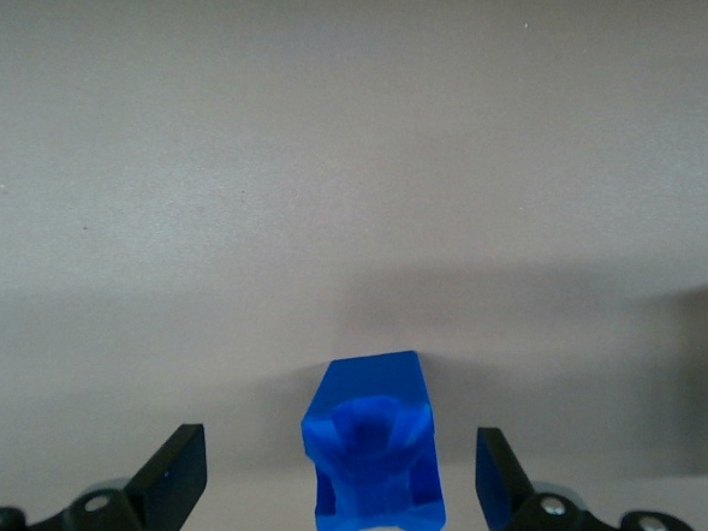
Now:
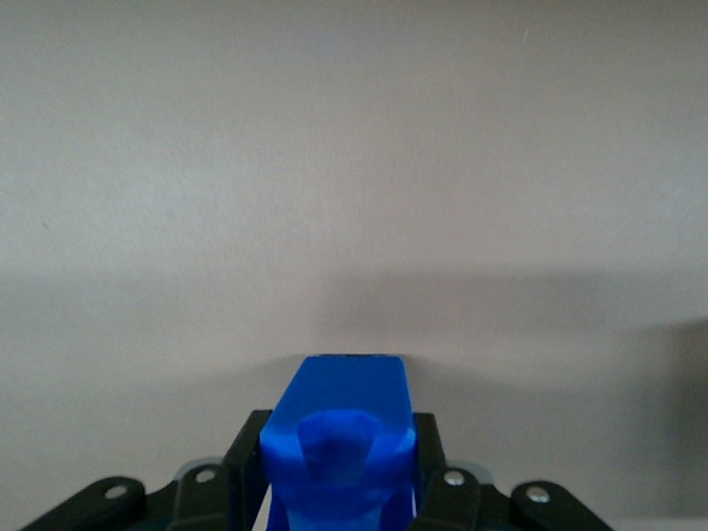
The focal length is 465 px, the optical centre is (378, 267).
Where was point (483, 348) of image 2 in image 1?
[500, 323]
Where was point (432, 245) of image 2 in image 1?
[446, 228]
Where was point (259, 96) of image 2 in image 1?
[277, 96]
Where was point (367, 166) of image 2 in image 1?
[382, 156]
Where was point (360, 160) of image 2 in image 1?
[375, 151]
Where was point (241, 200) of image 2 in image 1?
[265, 194]
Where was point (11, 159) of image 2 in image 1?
[51, 167]
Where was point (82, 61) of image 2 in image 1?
[111, 72]
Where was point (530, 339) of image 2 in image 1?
[544, 312]
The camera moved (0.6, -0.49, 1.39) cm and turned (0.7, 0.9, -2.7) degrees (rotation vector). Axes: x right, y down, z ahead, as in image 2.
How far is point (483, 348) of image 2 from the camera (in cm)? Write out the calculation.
In image 1: (500, 323)
Lens distortion: small
Corrected for the turn = (500, 323) rotated by (-0.7, -0.9, 2.7) degrees = (490, 334)
Disparity in y = 334 - 348 = -14 px
Pixels from centre = 334 - 267 = 67 px
Depth = (focal length * move down - pixels from centre * move ahead) / disparity = (465 * (-0.49) - 67 * 1.39) / (-14) = (-227.85 - 93.13) / (-14) = -320.98 / (-14) = 22.9 cm
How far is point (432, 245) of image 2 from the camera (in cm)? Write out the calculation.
In image 1: (446, 228)
Lens distortion: small
Corrected for the turn = (446, 228) rotated by (-0.7, -0.9, 2.7) degrees = (440, 237)
Disparity in x = 440 - 432 = 8 px, too small to triangulate
Estimated depth ≈ 21.7 cm
